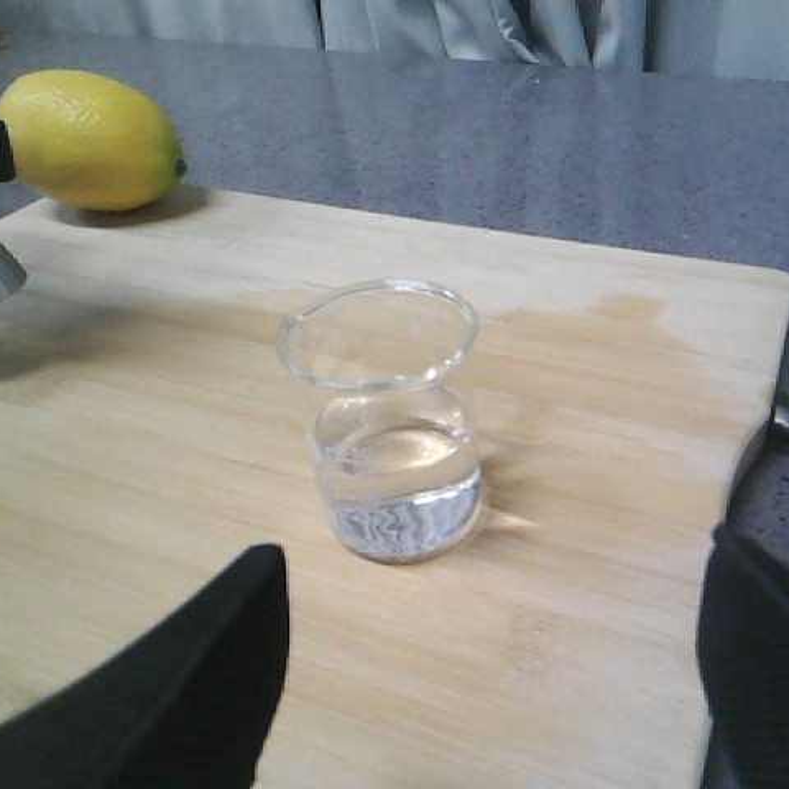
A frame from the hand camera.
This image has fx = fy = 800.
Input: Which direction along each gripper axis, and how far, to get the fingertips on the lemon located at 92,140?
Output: 181 mm to the left, 42 mm up and 282 mm forward
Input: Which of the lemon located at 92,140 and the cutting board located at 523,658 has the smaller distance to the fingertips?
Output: cutting board
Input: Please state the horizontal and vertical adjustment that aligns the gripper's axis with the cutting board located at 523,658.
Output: 4 mm to the right and 56 mm down
